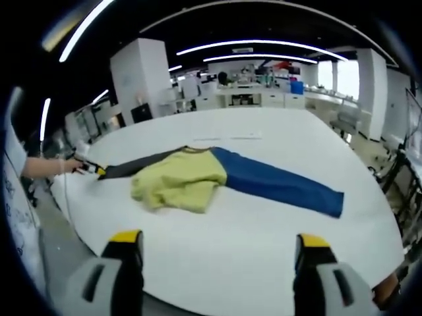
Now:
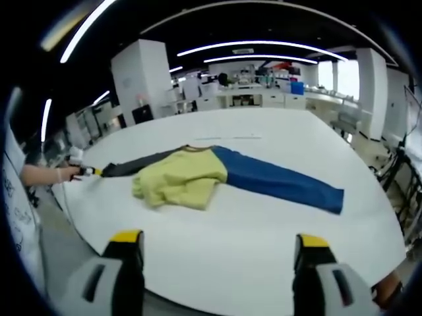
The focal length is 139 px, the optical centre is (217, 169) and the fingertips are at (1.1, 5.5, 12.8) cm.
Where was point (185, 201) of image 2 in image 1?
[184, 204]
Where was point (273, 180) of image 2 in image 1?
[272, 183]
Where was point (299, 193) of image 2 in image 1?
[298, 197]
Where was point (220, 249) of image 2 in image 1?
[219, 252]
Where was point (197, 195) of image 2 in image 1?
[196, 197]
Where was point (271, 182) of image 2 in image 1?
[270, 184]
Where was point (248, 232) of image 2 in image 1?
[247, 236]
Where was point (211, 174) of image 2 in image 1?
[210, 177]
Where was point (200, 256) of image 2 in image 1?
[200, 259]
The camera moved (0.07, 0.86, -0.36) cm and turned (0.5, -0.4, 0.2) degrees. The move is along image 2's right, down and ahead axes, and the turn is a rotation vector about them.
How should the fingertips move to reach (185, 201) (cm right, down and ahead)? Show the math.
Same point in image 1: (184, 204)
Lens distortion: small
With the camera's turn undone = (184, 204) rotated by (-0.5, 0.4, -0.2) degrees = (185, 205)
Parallax in y = 205 − 201 = 4 px, too small to triangulate
Estimated depth ≈ 31.8 cm
Right of the camera ≈ -7.5 cm
Down from the camera ≈ 7.6 cm
From the fingertips = (right, down, depth) − fingertips = (-7.5, 7.6, 31.8) − (1.1, 5.5, 12.8) = (-8.6, 2.1, 19.0) cm
Between the fingers? no
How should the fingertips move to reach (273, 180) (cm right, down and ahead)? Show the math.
Same point in image 1: (272, 183)
Lens distortion: small
With the camera's turn undone = (272, 183) rotated by (-0.5, 0.4, -0.2) degrees = (273, 184)
Parallax in y = 184 − 180 = 4 px, too small to triangulate
Estimated depth ≈ 32.8 cm
Right of the camera ≈ 14.0 cm
Down from the camera ≈ 2.9 cm
From the fingertips = (right, down, depth) − fingertips = (14.0, 2.9, 32.8) − (1.1, 5.5, 12.8) = (12.9, -2.6, 20.0) cm
Between the fingers? no
